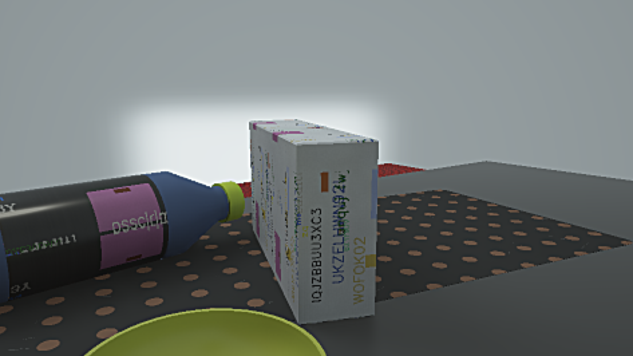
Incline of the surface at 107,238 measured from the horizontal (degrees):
89
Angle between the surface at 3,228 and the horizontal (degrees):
55
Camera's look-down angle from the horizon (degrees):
11
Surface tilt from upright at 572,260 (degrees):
89
